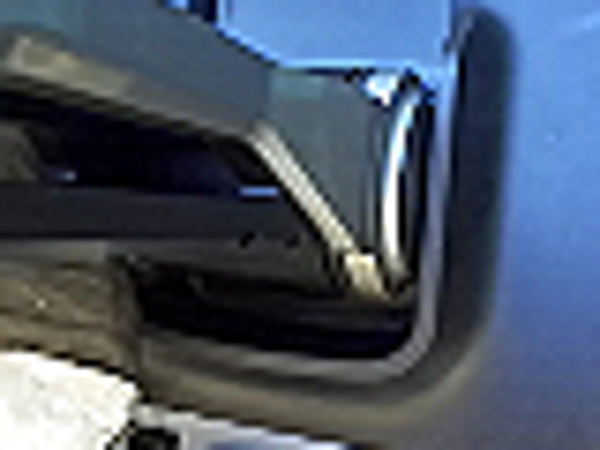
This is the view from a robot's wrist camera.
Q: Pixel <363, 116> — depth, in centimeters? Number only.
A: 30.1
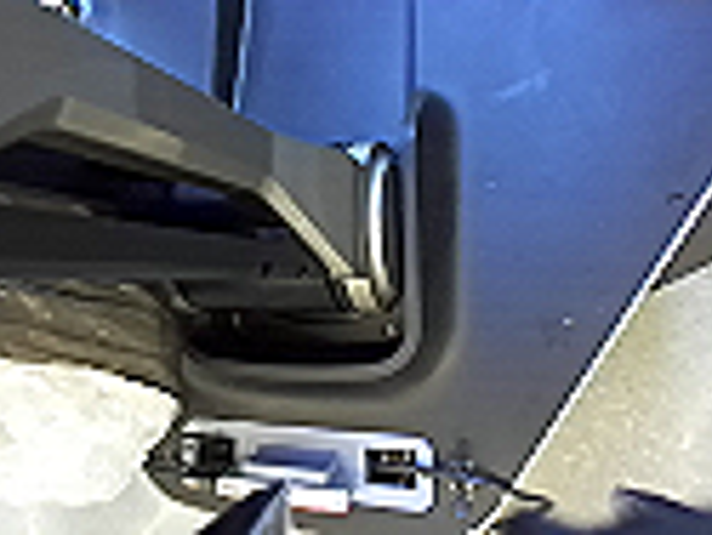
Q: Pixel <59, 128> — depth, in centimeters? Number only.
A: 14.5
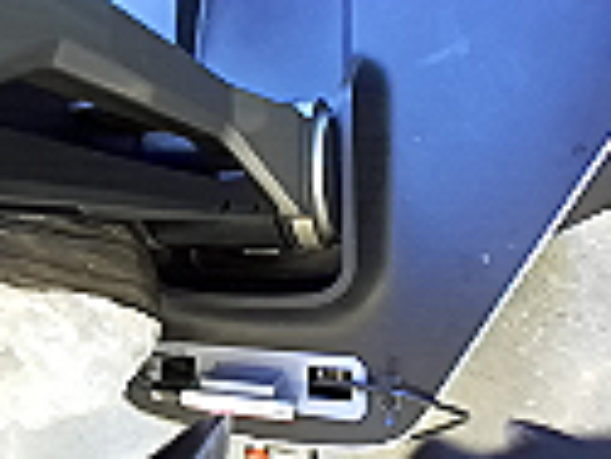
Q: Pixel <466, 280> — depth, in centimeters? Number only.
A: 35.5
